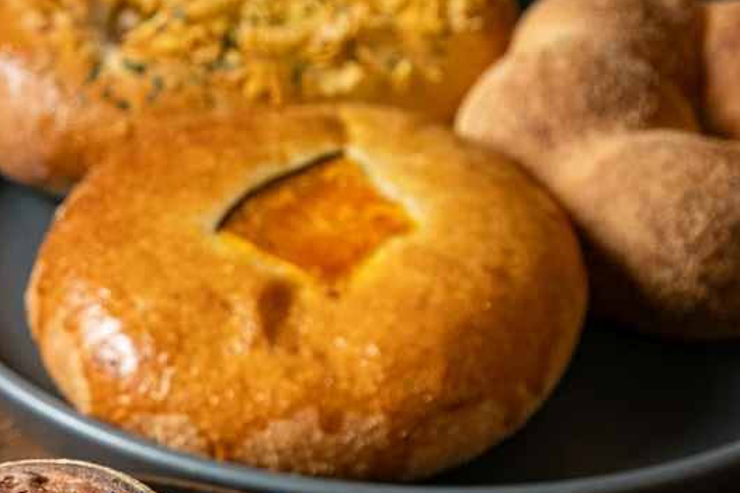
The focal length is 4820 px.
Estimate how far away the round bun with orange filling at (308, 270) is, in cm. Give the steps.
Endpoints: (27, 291), (589, 291)
Physical size ≈ 11.7 cm
Size in the image = 589 - 27 = 562 px
Depth = focal length × physical size / size in the image = 4820 × 11.7 / 562 = 100.3 cm
